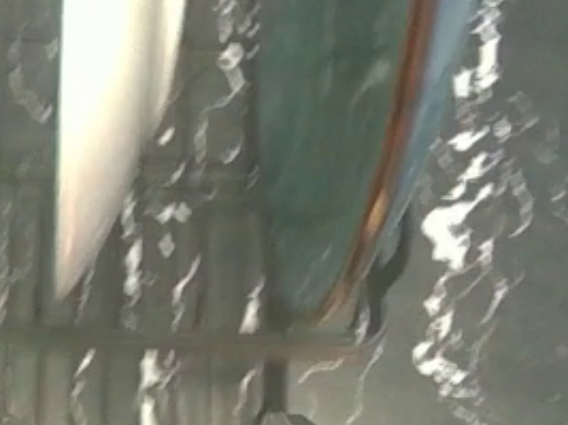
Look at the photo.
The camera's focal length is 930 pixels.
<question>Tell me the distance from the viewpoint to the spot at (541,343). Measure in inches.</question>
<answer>Along the camera's viewing axis, the spot at (541,343) is 21.5 inches out.</answer>
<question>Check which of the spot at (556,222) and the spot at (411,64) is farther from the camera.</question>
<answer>When the spot at (556,222) and the spot at (411,64) are compared by camera distance, the farther is the spot at (556,222).</answer>
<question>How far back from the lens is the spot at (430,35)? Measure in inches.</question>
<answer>Judging by eye, the spot at (430,35) is 6.3 inches from the camera.</answer>
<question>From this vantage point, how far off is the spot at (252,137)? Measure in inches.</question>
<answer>The spot at (252,137) lies at roughly 22.0 inches from the camera.</answer>
